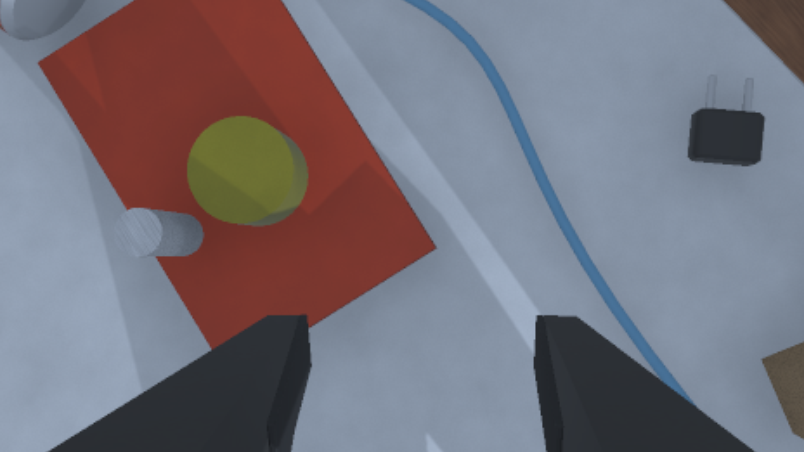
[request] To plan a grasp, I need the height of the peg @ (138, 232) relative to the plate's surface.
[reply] 0.059 m
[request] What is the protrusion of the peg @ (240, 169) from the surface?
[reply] 0.037 m
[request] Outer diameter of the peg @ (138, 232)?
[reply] 0.022 m
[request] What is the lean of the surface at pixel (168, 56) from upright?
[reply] 90 deg
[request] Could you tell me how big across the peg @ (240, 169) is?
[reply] 0.051 m
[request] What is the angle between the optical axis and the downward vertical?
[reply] 5 deg
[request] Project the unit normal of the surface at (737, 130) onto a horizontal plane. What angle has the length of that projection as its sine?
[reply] 0 deg
